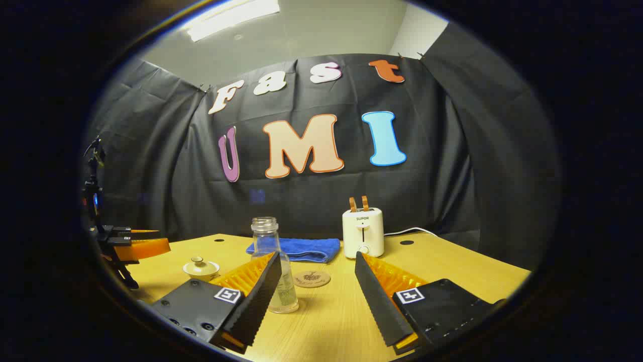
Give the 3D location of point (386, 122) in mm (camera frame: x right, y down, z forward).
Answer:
(290, -320, 636)

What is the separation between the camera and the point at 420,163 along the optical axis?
595 millimetres

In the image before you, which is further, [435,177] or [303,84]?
[303,84]

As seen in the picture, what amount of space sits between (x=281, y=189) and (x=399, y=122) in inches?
25.56

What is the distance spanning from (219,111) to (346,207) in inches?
44.51

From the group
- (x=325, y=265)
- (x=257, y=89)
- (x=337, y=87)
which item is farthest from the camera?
(x=257, y=89)

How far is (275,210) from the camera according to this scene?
28.44 inches

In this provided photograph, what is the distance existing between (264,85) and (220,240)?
1059 millimetres

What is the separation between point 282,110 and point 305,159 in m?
0.340

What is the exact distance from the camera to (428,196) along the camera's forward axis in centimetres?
58.8

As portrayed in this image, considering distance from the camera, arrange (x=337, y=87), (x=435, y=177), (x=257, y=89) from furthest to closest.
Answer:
(x=257, y=89) > (x=337, y=87) > (x=435, y=177)

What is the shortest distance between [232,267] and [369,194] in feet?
1.932

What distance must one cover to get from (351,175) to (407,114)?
1.445 feet

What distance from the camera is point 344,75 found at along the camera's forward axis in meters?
0.688

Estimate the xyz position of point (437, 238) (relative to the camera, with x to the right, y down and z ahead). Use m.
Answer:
(0.440, 0.231, 0.466)

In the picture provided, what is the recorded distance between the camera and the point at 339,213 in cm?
66.3

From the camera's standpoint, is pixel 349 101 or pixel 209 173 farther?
pixel 209 173

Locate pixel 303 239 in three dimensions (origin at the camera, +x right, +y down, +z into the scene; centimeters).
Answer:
(-8.6, 27.8, 69.5)

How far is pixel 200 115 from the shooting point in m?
0.937

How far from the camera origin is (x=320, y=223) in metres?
0.678

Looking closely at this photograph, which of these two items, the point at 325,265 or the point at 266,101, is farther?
the point at 266,101

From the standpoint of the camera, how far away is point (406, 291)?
6.2 centimetres

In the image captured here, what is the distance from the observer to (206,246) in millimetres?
508
